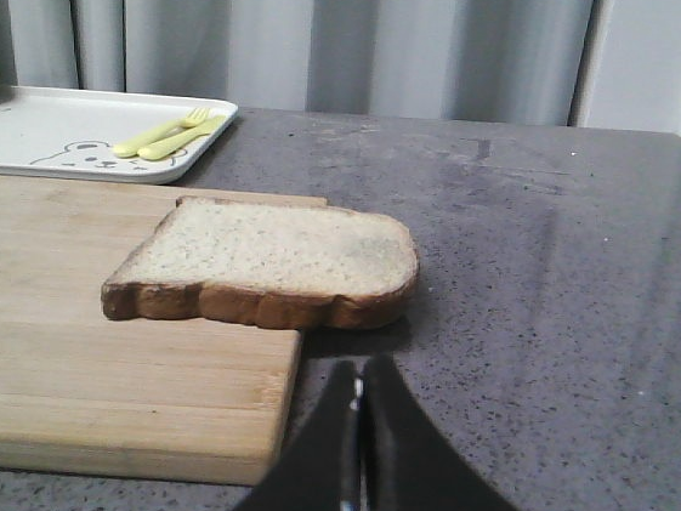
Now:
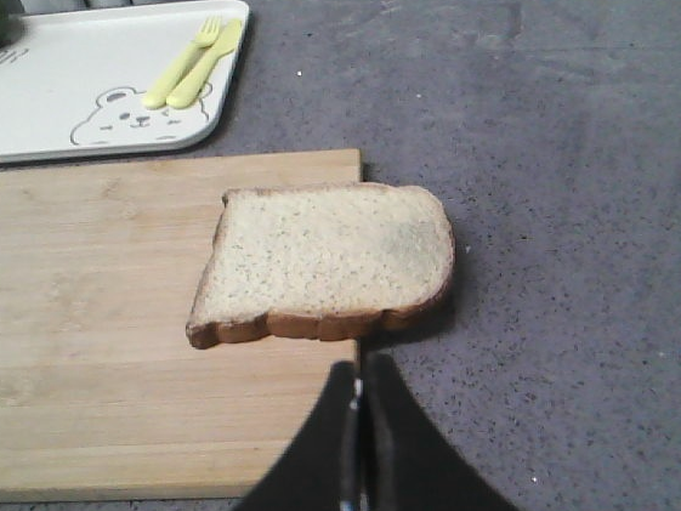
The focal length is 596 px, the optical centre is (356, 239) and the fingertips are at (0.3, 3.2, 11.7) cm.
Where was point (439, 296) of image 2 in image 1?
[398, 293]
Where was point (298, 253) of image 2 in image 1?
[248, 244]
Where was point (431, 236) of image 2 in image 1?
[395, 250]
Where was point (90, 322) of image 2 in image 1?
out of view
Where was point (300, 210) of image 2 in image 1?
[258, 217]
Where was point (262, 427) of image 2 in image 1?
[167, 394]
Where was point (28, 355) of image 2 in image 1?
out of view
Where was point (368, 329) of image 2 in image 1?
[314, 318]
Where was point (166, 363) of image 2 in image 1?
[67, 327]
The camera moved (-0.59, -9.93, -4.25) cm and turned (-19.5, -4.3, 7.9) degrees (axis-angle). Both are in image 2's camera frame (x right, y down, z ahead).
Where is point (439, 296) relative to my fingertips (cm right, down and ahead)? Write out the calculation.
In image 1: (398, 293)
Lens distortion: small
With the camera's turn undone = (398, 293) rotated by (19.5, 4.3, -7.9) degrees = (438, 77)
Disparity in y = 77 - 296 = -219 px
Pixels from centre = 77 - 239 = -162 px
Depth = (focal length * move down - pixels from centre * move ahead) / disparity = (596 * (-9.93) - (-162) * (-4.25)) / (-219) = (-5918.28 - 688.5) / (-219) = -6606.78 / (-219) = 30.2 cm
Right of the camera = (x - centre x) * depth / focal length = (439 - 356) * 30.2 / 596 = 4.2 cm
Down from the camera = (y - centre y) * depth / focal length = (296 - 239) * 30.2 / 596 = 2.9 cm
Offset = (right, down, depth) - fingertips = (4.2, 2.9, 30.2) - (0.3, 3.2, 11.7) = (3.9, -0.3, 18.5) cm
Between the fingers? no
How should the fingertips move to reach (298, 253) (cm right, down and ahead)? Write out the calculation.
In image 1: (248, 244)
Lens distortion: small
With the camera's turn undone = (248, 244) rotated by (19.5, 4.3, -7.9) degrees = (277, 48)
Disparity in y = 48 - 253 = -205 px
Pixels from centre = 48 - 239 = -191 px
Depth = (focal length * move down - pixels from centre * move ahead) / disparity = (596 * (-9.93) - (-191) * (-4.25)) / (-205) = (-5918.28 - 811.75) / (-205) = -6730.03 / (-205) = 32.8 cm
Right of the camera = (x - centre x) * depth / focal length = (298 - 356) * 32.8 / 596 = -3.2 cm
Down from the camera = (y - centre y) * depth / focal length = (253 - 239) * 32.8 / 596 = 0.8 cm
Offset = (right, down, depth) - fingertips = (-3.2, 0.8, 32.8) - (0.3, 3.2, 11.7) = (-3.5, -2.4, 21.1) cm
Between the fingers? no
